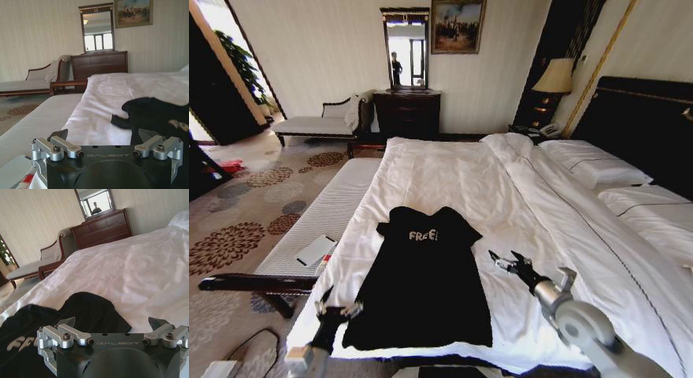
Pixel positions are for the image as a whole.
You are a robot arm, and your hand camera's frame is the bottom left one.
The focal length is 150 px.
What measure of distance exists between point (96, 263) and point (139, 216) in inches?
102.74

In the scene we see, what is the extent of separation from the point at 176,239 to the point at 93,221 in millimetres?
2336

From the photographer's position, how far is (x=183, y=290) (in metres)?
0.45

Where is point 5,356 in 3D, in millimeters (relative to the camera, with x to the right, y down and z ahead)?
(-248, 207, 446)

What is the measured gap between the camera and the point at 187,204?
2.82m

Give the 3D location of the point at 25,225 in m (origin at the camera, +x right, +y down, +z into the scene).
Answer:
(-1.681, -1.421, 3.850)

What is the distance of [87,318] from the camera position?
492mm

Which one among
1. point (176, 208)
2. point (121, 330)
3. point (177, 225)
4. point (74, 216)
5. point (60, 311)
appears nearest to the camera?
point (121, 330)

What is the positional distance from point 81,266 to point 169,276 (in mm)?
652

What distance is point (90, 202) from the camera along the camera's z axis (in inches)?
126.93

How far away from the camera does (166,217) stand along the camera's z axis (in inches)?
118.26

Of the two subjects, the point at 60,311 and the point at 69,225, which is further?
the point at 69,225

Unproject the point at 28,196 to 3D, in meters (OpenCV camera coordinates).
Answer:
(-1.450, -1.929, 3.514)

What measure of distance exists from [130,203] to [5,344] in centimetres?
330.5

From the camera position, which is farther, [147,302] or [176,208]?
[176,208]

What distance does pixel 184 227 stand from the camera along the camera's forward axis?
1.03 meters

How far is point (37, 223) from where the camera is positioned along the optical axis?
3.75m

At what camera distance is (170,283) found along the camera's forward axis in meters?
0.51

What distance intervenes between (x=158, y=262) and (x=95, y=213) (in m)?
2.98

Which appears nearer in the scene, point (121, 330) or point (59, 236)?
point (121, 330)

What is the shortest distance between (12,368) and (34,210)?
3.92m

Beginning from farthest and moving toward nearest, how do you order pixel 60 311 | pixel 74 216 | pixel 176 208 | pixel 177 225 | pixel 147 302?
pixel 74 216 → pixel 176 208 → pixel 177 225 → pixel 60 311 → pixel 147 302

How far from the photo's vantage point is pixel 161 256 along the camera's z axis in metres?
0.73
